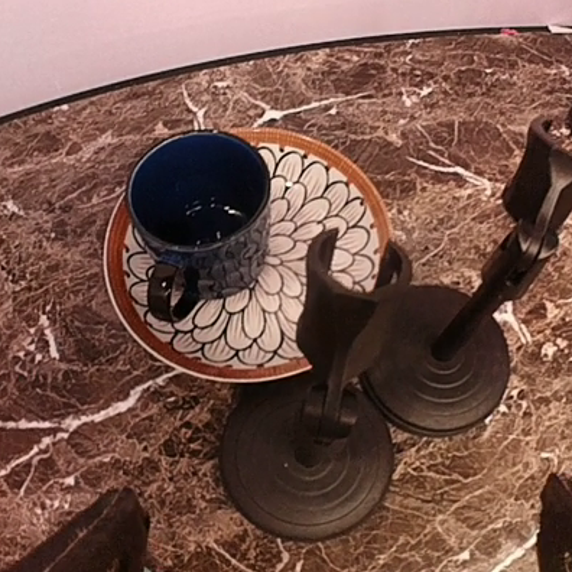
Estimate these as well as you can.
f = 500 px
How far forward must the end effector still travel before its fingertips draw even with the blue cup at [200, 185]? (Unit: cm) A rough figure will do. 26 centimeters
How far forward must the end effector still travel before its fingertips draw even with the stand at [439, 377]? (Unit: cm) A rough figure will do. 20 centimeters
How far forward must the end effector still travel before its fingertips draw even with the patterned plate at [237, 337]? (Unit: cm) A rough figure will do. 22 centimeters
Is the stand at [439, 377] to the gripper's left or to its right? right
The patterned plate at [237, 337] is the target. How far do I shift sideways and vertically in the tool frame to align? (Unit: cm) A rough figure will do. 7 centimeters to the left / 10 centimeters down
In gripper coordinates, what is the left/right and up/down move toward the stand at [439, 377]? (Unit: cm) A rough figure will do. 7 centimeters to the right / 12 centimeters down
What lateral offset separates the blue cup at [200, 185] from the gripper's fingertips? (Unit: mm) 95 millimeters to the left
